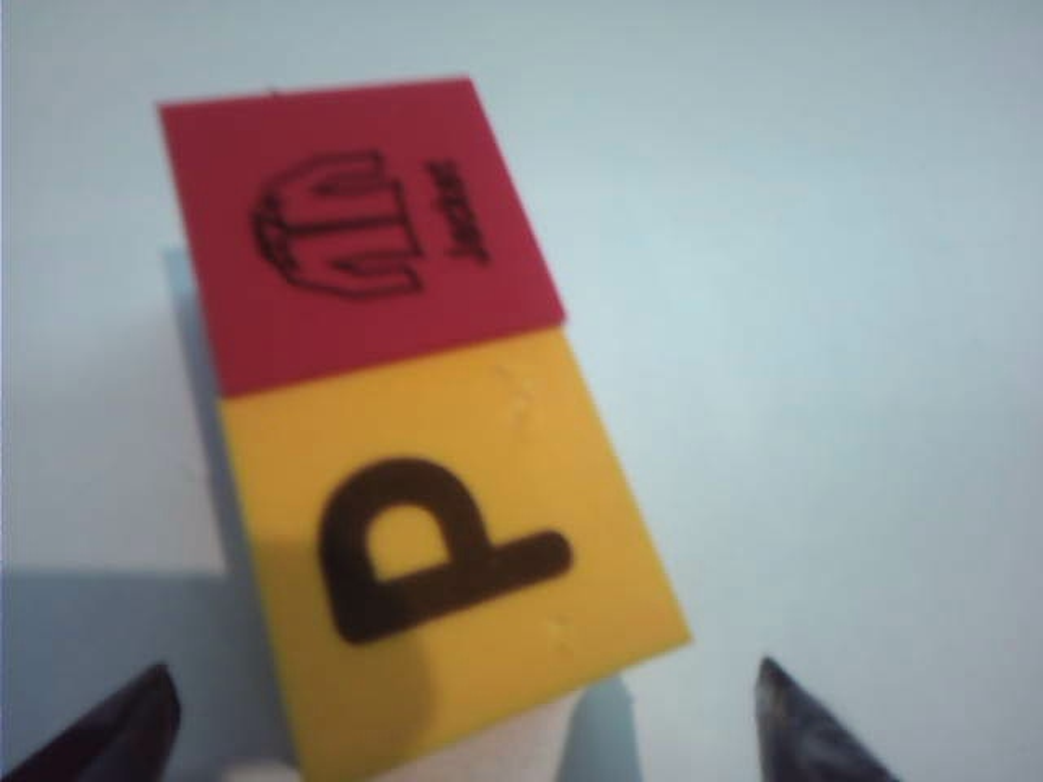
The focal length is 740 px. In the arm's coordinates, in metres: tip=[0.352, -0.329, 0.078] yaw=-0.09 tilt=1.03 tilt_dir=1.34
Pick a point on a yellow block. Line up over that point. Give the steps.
Yellow block: pixel (491, 424)
Where the gripper would land: (463, 689)
Offset right in the picture ~ 0.000 m
Offset up in the picture ~ 0.034 m
Picture right, in the arm's axes = (cos(yaw), sin(yaw)) = (cos(-0.09), sin(-0.09)) = (0.996, -0.090)
Picture up, in the arm's axes = (-sin(yaw), cos(yaw)) = (0.090, 0.996)
Move = offset right * picture right + offset up * picture up = 0.000 * (0.996, -0.090) + 0.034 * (0.090, 0.996) = (0.003, 0.034) m
New position = tip + move = (0.352, -0.329) + (0.003, 0.034) = (0.355, -0.295) m
Length of the move = sqrt(0.003**2 + 0.034**2) = 0.034 m
Lined up to begin with (within 0.02 m)? 0.034 >= 0.02, so no
